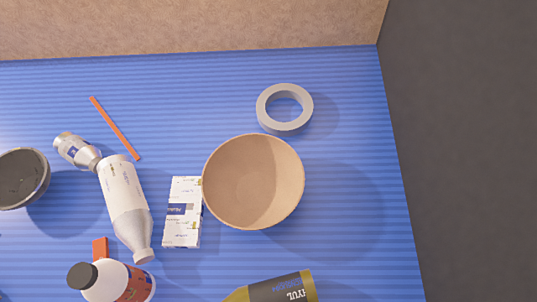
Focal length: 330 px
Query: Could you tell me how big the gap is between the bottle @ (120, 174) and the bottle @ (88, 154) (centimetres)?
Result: 0.9 cm
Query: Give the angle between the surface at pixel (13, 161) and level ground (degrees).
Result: 62 deg
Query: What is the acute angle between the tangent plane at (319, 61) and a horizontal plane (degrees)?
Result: 0 deg
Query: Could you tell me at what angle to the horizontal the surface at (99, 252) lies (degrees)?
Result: 0 deg
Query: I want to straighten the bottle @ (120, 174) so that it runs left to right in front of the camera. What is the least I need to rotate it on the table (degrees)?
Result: 63 deg
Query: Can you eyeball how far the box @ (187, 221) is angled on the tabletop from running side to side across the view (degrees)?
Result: 89 deg
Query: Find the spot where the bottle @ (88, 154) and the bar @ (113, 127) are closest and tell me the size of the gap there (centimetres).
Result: 4.2 cm
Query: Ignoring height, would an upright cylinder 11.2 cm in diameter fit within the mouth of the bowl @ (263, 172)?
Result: yes
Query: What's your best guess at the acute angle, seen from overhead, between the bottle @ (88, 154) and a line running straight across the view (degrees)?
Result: 33 deg
